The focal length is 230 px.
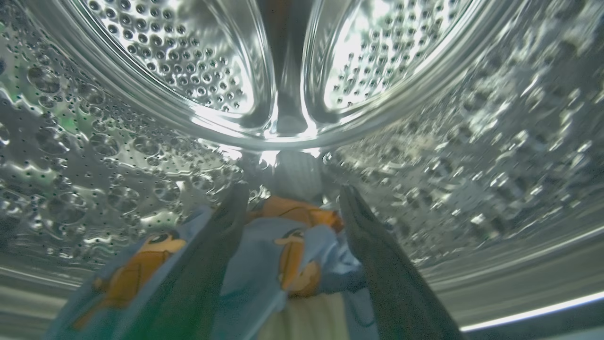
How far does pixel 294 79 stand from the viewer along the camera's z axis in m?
0.304

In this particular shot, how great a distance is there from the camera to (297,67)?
29.1 centimetres

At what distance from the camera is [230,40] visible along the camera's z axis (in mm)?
268

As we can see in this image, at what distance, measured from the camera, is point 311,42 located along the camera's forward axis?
0.273 metres

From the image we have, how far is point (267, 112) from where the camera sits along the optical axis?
1.097 ft

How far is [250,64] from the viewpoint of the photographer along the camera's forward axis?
0.289m

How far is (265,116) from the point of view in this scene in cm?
33.7

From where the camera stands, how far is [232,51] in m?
0.275

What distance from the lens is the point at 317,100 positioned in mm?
322

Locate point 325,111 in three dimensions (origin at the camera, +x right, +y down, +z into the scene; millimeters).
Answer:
(36, -75, 333)

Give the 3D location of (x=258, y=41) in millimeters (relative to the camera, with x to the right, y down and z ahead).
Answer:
(-49, -145, 274)
